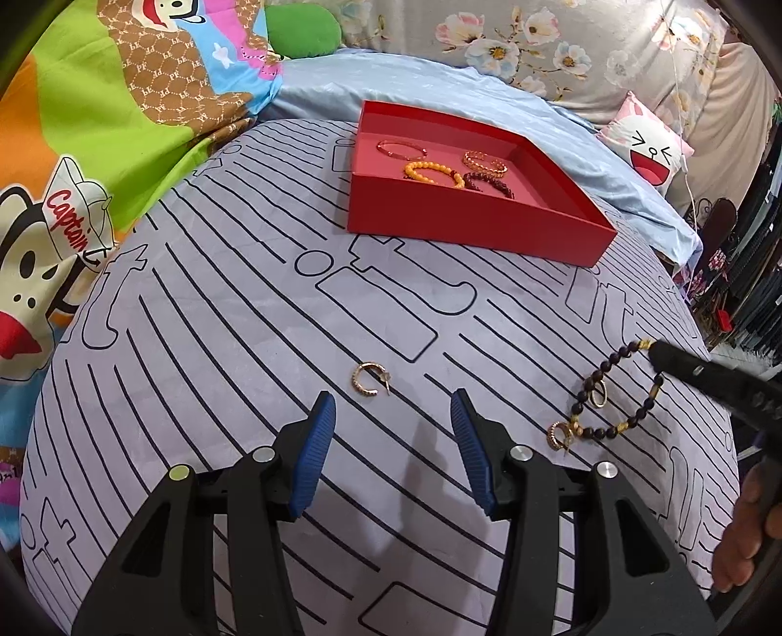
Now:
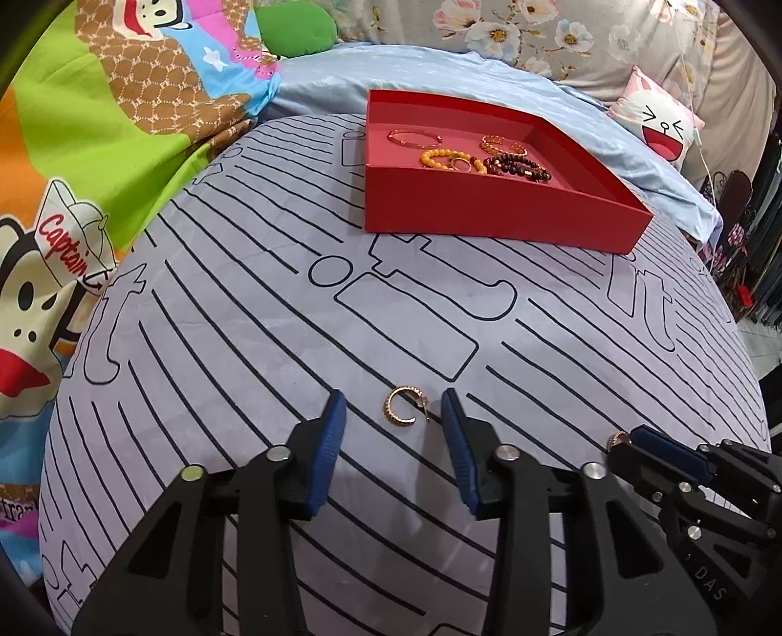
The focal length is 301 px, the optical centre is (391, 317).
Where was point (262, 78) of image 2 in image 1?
[265, 78]
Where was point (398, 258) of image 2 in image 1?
[373, 256]
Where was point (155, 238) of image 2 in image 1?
[157, 222]
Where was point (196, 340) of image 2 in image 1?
[191, 314]
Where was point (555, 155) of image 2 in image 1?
[534, 174]
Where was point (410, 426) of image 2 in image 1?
[373, 396]
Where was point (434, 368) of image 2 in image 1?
[397, 350]
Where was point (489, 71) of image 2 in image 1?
[484, 88]
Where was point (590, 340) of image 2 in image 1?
[543, 340]
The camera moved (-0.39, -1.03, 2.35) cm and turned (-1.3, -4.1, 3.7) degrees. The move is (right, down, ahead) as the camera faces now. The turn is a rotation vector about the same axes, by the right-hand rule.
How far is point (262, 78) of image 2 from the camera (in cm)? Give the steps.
Same point in image 1: (265, 78)
Lens distortion: too large to triangulate
Depth ≈ 36.7 cm
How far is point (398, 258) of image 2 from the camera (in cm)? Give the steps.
Same point in image 1: (373, 256)
Lens distortion: small
Corrected for the turn = (373, 256) rotated by (1.3, 4.1, -3.7) degrees = (390, 250)
Parallax in x = 390 - 398 = -8 px, too small to triangulate
Depth ≈ 18.0 cm
